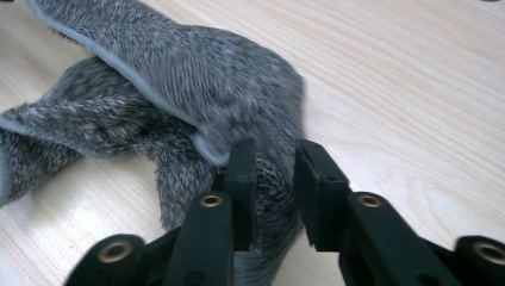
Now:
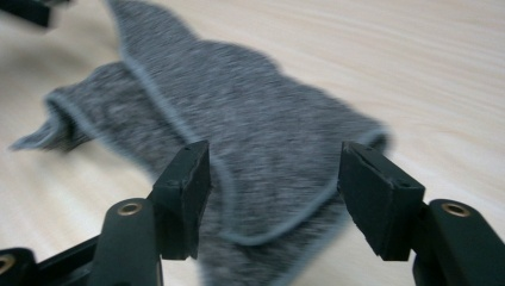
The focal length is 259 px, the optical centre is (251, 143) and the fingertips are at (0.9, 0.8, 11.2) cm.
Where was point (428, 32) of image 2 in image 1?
[434, 59]
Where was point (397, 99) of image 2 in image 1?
[394, 143]
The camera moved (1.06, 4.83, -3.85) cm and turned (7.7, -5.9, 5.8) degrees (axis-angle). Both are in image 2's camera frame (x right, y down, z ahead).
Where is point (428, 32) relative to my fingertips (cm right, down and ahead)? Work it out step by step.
In image 1: (434, 59)
Lens distortion: small
With the camera's turn undone = (434, 59) rotated by (-7.7, 5.9, -5.8) degrees = (460, 71)
Shift in y = 71 - 32 = 39 px
Pixels from centre = 71 - 143 = -72 px
Depth = (focal length * move down - pixels from centre * move ahead) / shift = (259 * 4.83 - (-72) * (-3.85)) / 39 = (1250.97 - 277.2) / 39 = 973.77 / 39 = 25.0 cm
Right of the camera ≈ 17.3 cm
Down from the camera ≈ -10.8 cm
Offset = (right, down, depth) - fingertips = (17.3, -10.8, 25.0) - (0.9, 0.8, 11.2) = (16.4, -11.6, 13.8) cm
If I closed now, would that point be between the fingertips? no
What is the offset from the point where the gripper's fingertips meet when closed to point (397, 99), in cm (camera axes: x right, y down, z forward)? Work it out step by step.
In image 1: (394, 143)
Lens distortion: small
With the camera's turn undone = (394, 143) rotated by (-7.7, 5.9, -5.8) degrees = (433, 162)
Shift in y = 162 - 99 = 63 px
Pixels from centre = 162 - 143 = 19 px
Depth = (focal length * move down - pixels from centre * move ahead) / shift = (259 * 4.83 - 19 * (-3.85)) / 63 = (1250.97 - (-73.15)) / 63 = 1324.12 / 63 = 21.0 cm
Right of the camera = (x - centre x) * depth / focal length = (397 - 251) * 21.0 / 259 = 11.8 cm
Down from the camera = (y - centre y) * depth / focal length = (99 - 143) * 21.0 / 259 = -3.6 cm
Offset = (right, down, depth) - fingertips = (11.8, -3.6, 21.0) - (0.9, 0.8, 11.2) = (10.9, -4.4, 9.8) cm
If I closed now, would that point be between the fingertips? no
